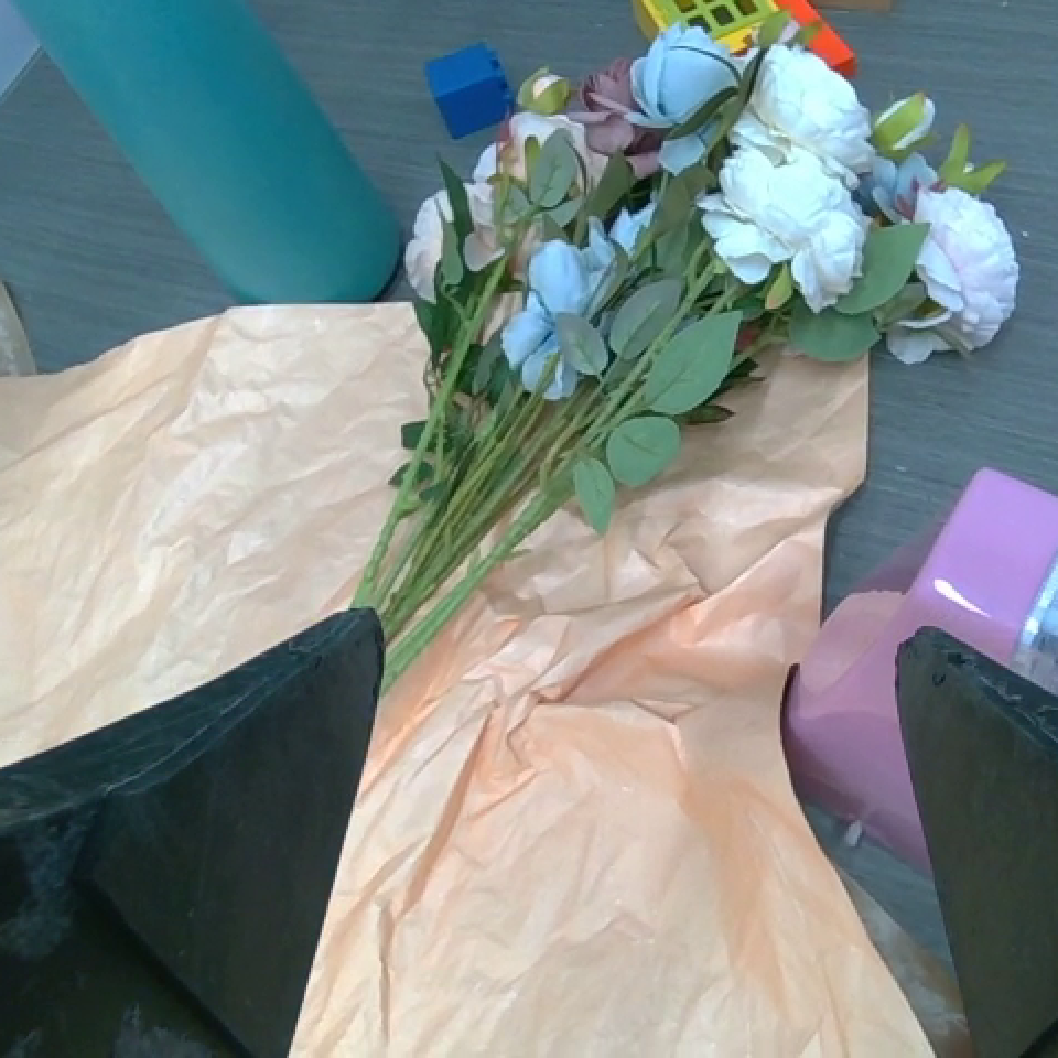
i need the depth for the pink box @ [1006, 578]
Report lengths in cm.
Around 21 cm.
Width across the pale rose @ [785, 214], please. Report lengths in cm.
Roughly 6 cm.
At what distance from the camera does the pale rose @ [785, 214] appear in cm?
Estimated at 39 cm.
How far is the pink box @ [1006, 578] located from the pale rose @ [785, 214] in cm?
It comes to 23 cm.
